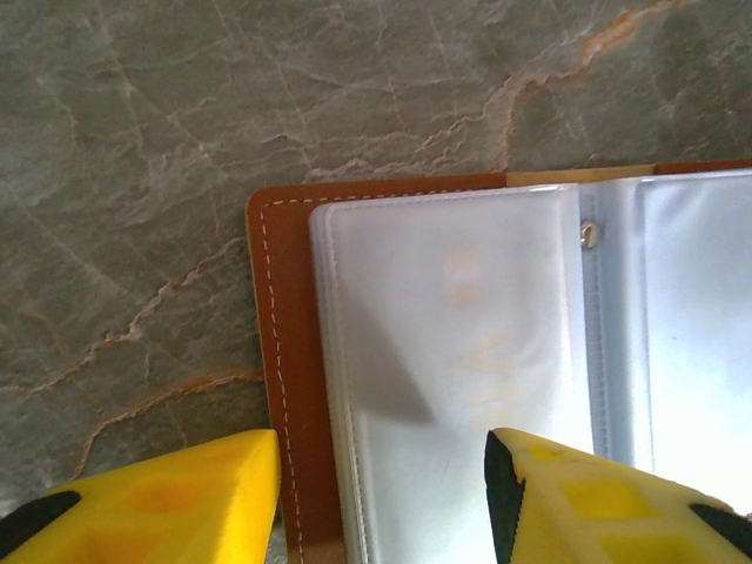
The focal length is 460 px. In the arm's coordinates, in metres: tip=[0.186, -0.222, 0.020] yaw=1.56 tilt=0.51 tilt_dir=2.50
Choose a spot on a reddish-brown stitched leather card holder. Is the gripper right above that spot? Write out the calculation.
Reddish-brown stitched leather card holder: pixel (288, 353)
Spot straight below the gripper: (376, 454)
Offset right in the image ≈ -0.016 m
Offset up in the image ≈ 0.020 m
Image right, in the arm's axes = (cos(yaw), sin(yaw)) = (cos(1.56), sin(1.56)) = (0.011, 1.000)
Image up, in the arm's axes = (-sin(yaw), cos(yaw)) = (-1.000, 0.011)
Move = offset right × image right + offset up × image up = -0.016 × (0.011, 1.000) + 0.020 × (-1.000, 0.011) = (-0.020, -0.016) m
Target = tip + move = (0.186, -0.222) + (-0.020, -0.016) = (0.166, -0.238) m
Length of the move = √((-0.020)² + (-0.016)²) = 0.026 m
Lined up (within 0.02 m)? 0.026 ≥ 0.02, so no
